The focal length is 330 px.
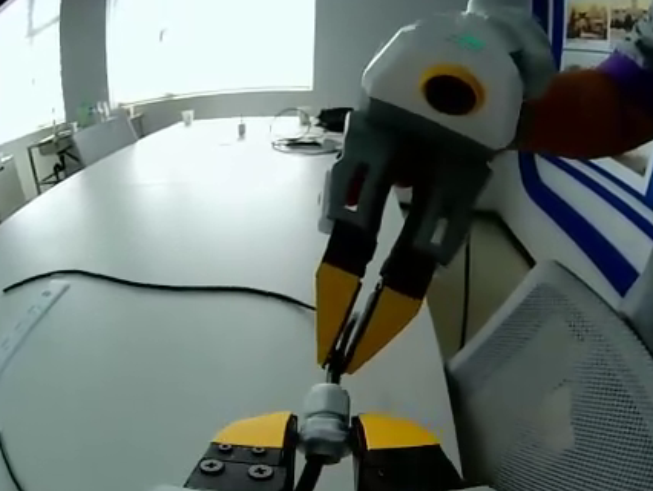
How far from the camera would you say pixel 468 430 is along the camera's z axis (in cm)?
26.4

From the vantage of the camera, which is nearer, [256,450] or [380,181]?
[256,450]

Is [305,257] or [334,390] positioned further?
[305,257]

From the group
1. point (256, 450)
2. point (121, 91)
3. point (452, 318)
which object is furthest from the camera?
point (121, 91)

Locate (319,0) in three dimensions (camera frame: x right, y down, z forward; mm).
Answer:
(-41, -1672, 1753)

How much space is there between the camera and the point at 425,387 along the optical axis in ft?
0.993

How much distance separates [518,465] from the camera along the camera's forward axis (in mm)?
193

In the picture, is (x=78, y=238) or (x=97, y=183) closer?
(x=78, y=238)

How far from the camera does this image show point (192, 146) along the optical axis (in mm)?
1196

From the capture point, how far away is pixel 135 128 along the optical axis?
227.8 cm

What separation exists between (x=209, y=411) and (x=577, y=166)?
190.3cm

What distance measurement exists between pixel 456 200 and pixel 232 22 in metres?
2.502

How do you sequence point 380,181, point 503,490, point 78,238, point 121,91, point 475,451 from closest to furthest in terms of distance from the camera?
point 380,181, point 503,490, point 475,451, point 78,238, point 121,91

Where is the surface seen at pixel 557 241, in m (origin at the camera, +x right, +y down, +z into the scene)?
(1.331, -0.048, 1.535)

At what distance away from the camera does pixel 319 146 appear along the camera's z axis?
3.762 feet

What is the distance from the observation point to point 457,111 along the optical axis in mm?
127

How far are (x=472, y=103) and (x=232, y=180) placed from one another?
780mm

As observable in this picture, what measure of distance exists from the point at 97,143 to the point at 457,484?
5.613 ft

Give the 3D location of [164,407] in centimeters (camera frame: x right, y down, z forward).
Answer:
(-16.3, 15.9, 26.7)

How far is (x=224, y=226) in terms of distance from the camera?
23.50 inches

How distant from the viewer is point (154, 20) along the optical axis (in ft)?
6.241

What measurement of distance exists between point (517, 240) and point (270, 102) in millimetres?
2038

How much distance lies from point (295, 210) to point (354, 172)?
1.667 ft
